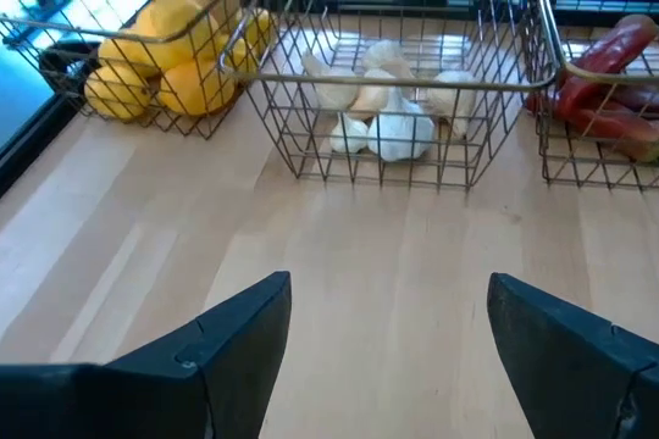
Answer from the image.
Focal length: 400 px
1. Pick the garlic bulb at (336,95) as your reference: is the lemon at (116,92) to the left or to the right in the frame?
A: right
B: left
B
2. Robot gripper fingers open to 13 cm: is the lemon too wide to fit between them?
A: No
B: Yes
A
